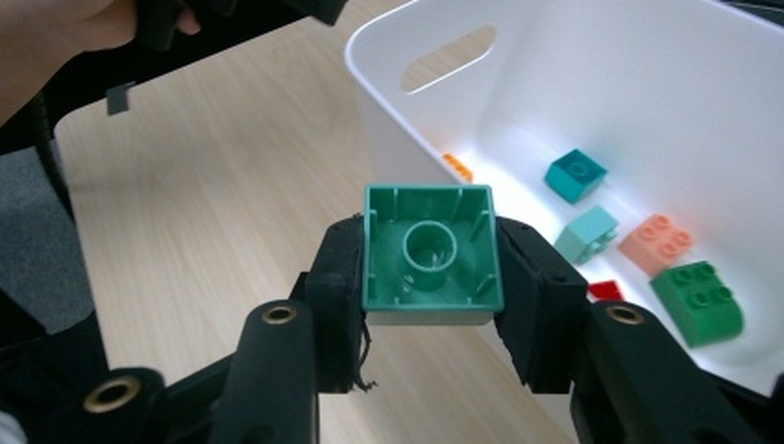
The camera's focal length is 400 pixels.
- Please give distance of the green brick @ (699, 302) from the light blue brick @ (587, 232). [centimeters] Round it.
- 8 cm.
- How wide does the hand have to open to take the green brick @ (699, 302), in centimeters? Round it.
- 4 cm.
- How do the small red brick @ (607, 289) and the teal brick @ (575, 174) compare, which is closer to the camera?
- The small red brick.
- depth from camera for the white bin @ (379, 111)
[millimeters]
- 190 mm.
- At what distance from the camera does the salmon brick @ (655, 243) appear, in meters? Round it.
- 0.27 m.
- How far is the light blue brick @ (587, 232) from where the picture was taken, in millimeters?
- 267 mm.
